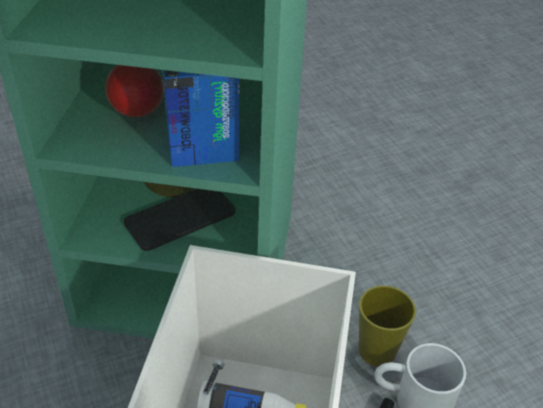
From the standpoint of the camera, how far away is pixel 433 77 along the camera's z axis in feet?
4.991

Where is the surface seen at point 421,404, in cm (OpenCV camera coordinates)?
(19.1, 25.5, 86.6)

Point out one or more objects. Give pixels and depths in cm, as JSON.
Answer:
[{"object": "cup", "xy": [384, 314], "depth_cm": 96.8}, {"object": "bolt", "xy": [209, 383], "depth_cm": 86.8}]

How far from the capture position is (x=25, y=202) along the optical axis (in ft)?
3.871

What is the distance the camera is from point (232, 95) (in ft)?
2.369

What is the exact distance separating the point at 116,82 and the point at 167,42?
14.2cm

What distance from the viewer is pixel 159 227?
903 mm

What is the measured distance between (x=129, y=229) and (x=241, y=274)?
0.176 metres

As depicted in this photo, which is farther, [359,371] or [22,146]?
[359,371]

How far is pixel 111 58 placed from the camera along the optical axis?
0.669 meters

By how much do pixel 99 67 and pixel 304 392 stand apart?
1.706 feet

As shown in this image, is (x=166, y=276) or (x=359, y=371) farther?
(x=166, y=276)

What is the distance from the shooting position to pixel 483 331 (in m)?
1.011

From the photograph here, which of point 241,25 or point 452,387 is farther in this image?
point 452,387

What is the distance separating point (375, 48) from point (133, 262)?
0.954 m

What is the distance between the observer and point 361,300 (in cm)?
91.9

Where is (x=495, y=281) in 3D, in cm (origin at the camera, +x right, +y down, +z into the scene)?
(35.8, 12.4, 108.4)

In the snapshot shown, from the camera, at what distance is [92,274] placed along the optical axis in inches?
40.00
